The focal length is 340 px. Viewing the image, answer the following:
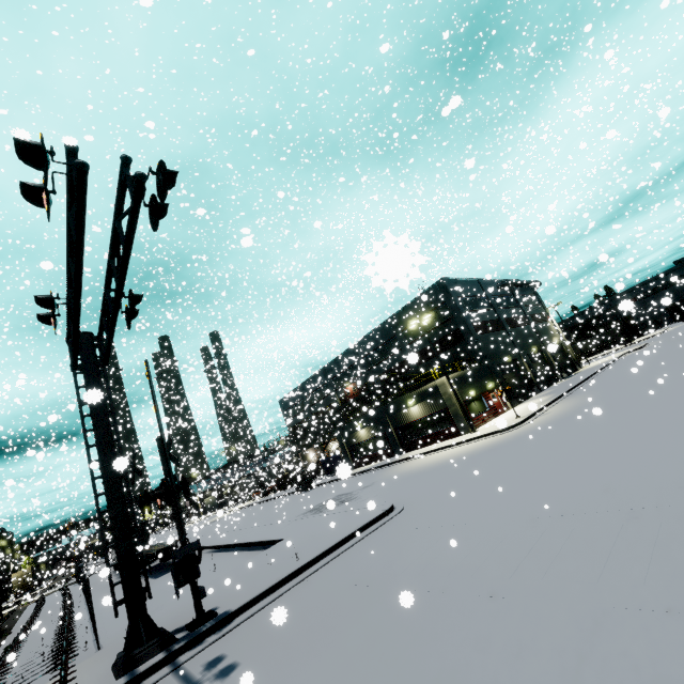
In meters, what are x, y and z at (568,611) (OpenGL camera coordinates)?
(3.06, -3.66, -4.63)

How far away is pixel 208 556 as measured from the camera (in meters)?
23.2

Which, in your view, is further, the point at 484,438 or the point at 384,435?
the point at 384,435

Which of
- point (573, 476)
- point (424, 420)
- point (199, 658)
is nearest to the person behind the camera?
point (199, 658)

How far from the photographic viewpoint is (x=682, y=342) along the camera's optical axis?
3147cm

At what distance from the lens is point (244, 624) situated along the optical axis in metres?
8.73

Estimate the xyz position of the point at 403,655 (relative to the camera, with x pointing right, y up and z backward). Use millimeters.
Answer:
(920, -4697, -5121)

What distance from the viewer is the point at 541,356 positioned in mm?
43688

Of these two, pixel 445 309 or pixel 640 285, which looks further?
pixel 640 285

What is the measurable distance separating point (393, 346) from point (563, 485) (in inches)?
1342

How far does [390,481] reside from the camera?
2156cm

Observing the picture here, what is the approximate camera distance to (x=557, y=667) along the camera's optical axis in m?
3.88

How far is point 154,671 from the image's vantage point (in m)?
7.88

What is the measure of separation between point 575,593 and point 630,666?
1.46m

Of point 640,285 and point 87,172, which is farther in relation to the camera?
point 640,285

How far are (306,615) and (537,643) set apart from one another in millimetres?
5366

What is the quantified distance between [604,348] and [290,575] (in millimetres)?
82978

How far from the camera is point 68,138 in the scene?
443 cm

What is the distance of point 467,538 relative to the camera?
27.5ft

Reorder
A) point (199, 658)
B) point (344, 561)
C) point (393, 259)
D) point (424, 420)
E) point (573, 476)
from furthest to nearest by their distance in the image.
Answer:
point (424, 420) → point (344, 561) → point (573, 476) → point (199, 658) → point (393, 259)

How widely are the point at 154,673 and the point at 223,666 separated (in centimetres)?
226

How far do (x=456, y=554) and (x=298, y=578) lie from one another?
5186mm

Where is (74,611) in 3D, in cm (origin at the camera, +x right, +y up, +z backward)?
(-1589, -1602, -2030)
